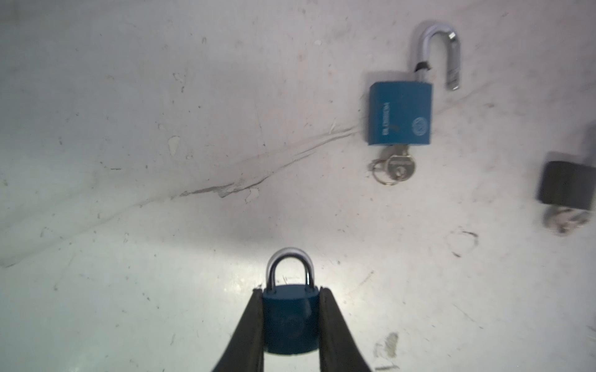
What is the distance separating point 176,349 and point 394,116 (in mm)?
195

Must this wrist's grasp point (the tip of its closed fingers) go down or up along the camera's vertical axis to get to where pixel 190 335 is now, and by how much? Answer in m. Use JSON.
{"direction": "down", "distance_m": 0.043}

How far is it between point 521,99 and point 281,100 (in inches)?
6.51

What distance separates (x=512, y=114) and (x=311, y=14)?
0.15 m

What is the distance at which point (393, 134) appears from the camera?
12.4 centimetres

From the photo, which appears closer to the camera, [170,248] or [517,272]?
[170,248]

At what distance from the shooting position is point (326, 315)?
0.07m

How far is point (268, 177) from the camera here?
5.28 inches

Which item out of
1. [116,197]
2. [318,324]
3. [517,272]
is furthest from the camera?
[517,272]

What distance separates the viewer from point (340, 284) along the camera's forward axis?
143mm

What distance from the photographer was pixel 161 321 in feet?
0.45

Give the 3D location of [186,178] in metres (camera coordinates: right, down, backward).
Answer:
(-0.066, -0.003, -0.130)

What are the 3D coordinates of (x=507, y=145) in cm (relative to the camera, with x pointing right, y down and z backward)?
(15.0, -2.4, -14.6)

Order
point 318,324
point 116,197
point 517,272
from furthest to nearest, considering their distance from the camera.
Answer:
point 517,272, point 116,197, point 318,324

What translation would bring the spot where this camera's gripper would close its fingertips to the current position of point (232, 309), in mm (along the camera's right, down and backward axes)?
(-39, 27, -44)

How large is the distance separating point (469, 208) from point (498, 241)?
1.32 inches

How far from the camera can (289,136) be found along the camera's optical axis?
5.24 inches

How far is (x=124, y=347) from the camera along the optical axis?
13.5 centimetres

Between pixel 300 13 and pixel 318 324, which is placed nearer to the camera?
pixel 318 324

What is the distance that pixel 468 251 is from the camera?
0.489 feet

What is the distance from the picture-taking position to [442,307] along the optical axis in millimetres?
151

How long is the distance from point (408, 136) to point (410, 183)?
0.108ft

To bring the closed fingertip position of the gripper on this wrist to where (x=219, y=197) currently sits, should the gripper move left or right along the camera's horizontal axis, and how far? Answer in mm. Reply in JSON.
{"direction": "left", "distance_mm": 45}

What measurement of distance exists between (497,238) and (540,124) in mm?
80

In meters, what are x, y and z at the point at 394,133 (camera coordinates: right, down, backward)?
(0.060, -0.028, -0.124)

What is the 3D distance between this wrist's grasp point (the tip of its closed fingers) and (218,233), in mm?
65
